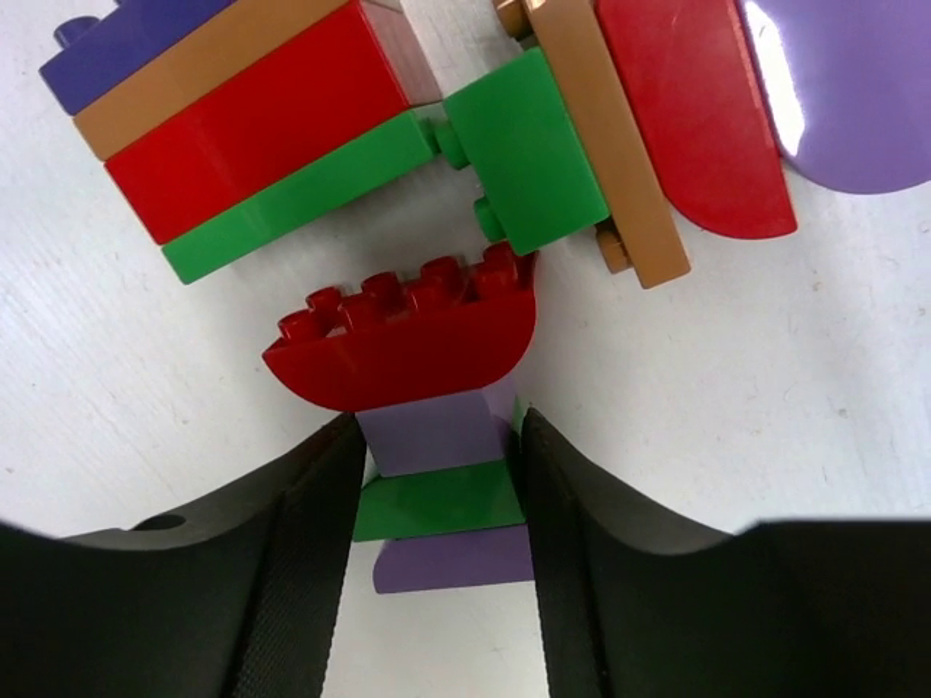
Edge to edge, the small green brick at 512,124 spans 1.8 centimetres.
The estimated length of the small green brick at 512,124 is 3.1 centimetres.
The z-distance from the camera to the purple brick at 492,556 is 14.2 centimetres.
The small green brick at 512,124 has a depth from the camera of 9.9 centimetres.
